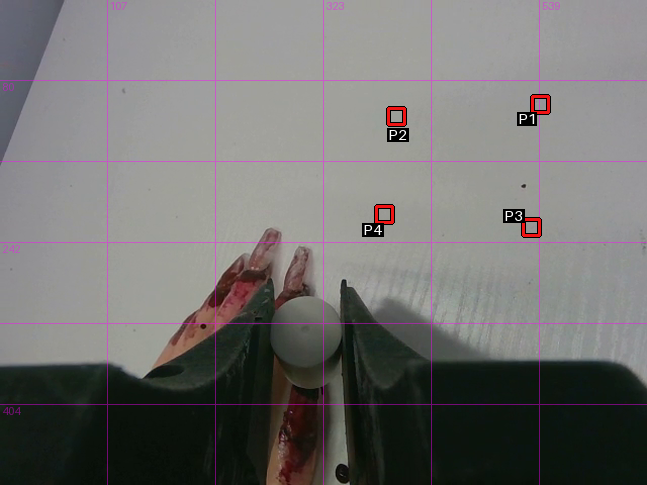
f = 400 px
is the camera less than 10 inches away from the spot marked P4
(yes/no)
Yes

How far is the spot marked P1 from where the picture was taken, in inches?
5.8

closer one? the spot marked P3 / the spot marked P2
spot marked P3

